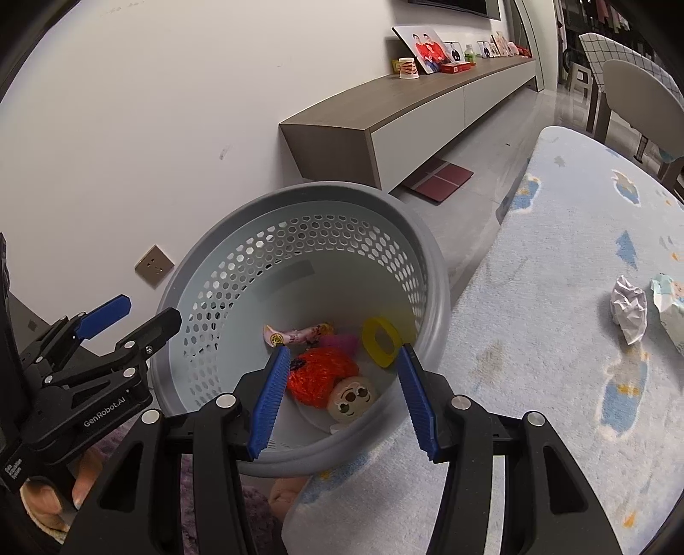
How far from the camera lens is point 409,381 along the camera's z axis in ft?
0.312

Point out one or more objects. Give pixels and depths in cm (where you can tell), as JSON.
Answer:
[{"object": "round grey perforated plastic basket", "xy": [325, 200], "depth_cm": 25.8}, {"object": "crumpled white paper ball", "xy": [628, 307]}, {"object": "yellow plastic ring", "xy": [380, 341]}, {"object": "pink snack wrapper", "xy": [295, 335], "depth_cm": 37.9}, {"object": "pale blue cartoon-print rug", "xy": [555, 363], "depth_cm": 12.6}, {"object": "crumpled pale printed wrapper", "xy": [669, 305]}]

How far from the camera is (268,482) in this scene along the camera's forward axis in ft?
1.604

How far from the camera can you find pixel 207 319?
274mm

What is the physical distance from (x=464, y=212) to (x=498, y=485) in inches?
33.55

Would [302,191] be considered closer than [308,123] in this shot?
Yes

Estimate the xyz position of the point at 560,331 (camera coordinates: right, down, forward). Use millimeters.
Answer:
(151, 28, 135)

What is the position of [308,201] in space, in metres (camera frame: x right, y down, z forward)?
(-0.037, -0.095, 0.264)

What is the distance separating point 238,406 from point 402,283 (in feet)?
0.699

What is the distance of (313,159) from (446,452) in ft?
2.404

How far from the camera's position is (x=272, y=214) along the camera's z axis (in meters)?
0.277

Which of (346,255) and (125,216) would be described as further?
(125,216)

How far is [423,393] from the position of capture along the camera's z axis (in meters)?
0.081

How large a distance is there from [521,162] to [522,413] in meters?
1.233

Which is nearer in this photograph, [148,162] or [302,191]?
[302,191]

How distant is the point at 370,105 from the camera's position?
21.92 inches

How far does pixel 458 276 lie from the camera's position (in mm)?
684

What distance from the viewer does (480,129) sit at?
3.563 feet
